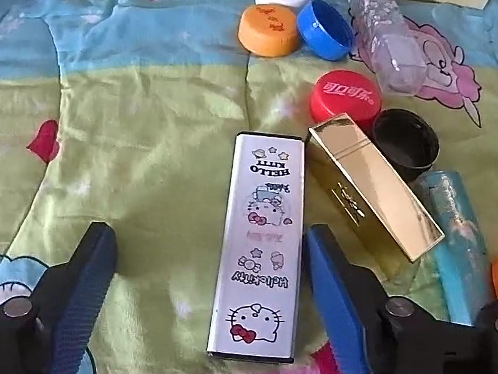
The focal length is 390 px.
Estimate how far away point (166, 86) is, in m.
0.163
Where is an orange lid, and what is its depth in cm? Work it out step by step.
Pixel: (269, 34)
Opposite edges: (238, 30), (297, 30)
Span in the image = 297 - 238 = 59 px
True span ≈ 2.8 cm
Depth = focal length · true span / span in the image = 390 · 2.8 / 59 = 18.5 cm
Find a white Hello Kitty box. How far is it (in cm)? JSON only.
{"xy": [256, 298], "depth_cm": 10.5}
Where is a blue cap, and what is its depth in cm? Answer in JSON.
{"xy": [325, 30], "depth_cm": 17.2}
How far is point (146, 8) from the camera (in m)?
0.194
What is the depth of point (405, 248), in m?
0.106
